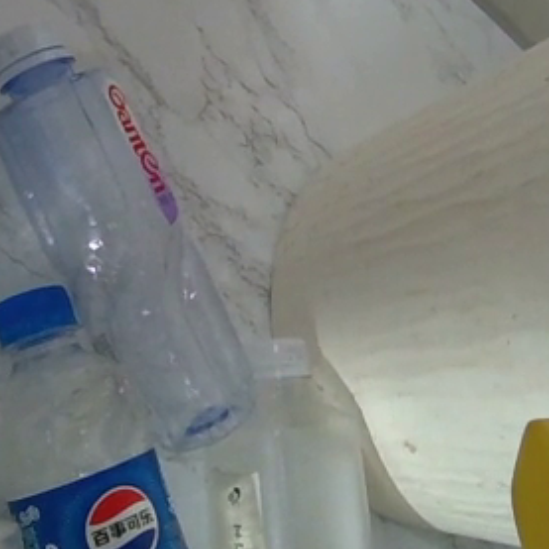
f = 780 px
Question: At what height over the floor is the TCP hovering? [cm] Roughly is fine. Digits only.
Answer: 23

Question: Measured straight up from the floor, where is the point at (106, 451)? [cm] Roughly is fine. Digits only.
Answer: 3

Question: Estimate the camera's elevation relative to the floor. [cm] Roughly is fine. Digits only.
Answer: 31

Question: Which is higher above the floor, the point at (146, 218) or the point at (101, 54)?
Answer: point at (146, 218)

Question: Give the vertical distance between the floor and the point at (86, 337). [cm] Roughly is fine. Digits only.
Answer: 2

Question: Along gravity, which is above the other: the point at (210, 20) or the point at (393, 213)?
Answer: point at (393, 213)

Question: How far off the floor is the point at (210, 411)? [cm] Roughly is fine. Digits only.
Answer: 4

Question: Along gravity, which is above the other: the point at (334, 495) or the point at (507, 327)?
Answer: point at (507, 327)

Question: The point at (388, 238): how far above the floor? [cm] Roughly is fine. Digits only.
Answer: 9

